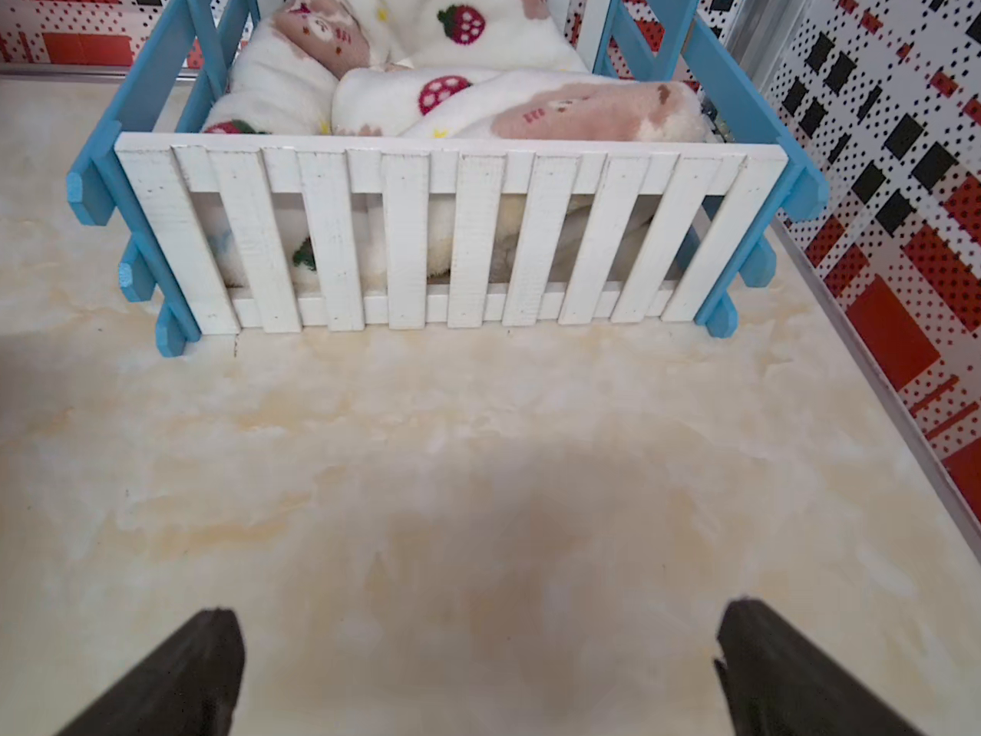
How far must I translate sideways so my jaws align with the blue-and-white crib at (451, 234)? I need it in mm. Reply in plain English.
About 10 millimeters to the left.
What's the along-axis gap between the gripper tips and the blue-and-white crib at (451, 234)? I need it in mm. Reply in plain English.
That'd be 188 millimeters.
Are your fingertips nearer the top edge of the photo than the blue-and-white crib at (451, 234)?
No.
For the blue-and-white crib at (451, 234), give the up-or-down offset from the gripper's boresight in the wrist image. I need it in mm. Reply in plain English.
24 millimeters up in the wrist view.
